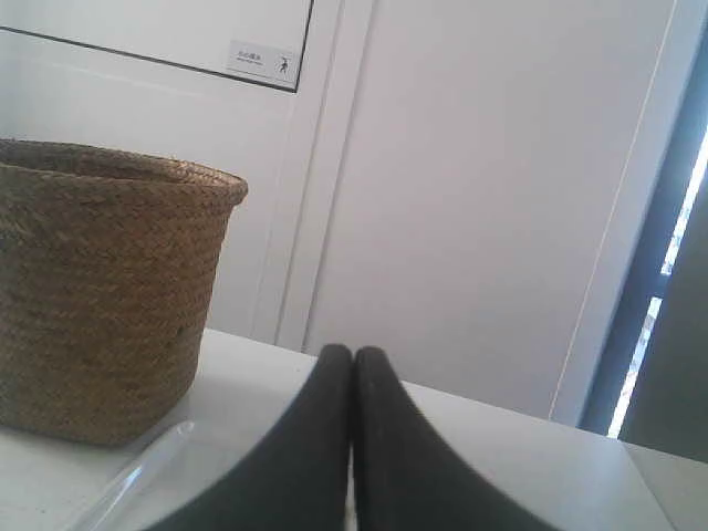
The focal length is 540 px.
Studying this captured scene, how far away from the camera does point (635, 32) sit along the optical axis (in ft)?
2.999

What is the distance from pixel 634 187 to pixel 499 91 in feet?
0.941

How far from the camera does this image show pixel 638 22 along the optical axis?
0.911 metres

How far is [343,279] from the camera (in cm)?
107.8

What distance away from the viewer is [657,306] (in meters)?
0.958

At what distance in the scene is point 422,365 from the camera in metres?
1.076

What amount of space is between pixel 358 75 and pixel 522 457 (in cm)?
70.1

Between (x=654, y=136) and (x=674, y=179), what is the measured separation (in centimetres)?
8.1

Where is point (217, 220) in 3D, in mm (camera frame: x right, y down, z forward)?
(-114, -17, 461)

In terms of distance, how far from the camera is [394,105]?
100.4 centimetres

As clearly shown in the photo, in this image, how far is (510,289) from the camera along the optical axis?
1019 mm

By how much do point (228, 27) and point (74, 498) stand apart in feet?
2.790

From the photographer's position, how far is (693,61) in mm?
904

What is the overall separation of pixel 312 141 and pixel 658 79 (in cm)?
60.5

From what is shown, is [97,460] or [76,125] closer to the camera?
[97,460]

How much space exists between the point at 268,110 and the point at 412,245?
0.377 meters

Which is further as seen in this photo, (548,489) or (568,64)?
(568,64)

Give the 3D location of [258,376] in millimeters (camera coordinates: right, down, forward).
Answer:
(-117, 168, 675)

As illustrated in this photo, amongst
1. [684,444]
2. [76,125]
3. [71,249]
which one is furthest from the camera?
[76,125]

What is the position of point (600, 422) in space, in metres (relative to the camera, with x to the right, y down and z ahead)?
(0.465, 0.341, 1.035)

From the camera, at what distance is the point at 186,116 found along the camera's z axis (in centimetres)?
107.3

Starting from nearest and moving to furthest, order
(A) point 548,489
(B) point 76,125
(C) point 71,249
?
1. (C) point 71,249
2. (A) point 548,489
3. (B) point 76,125

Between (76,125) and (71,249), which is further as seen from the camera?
(76,125)
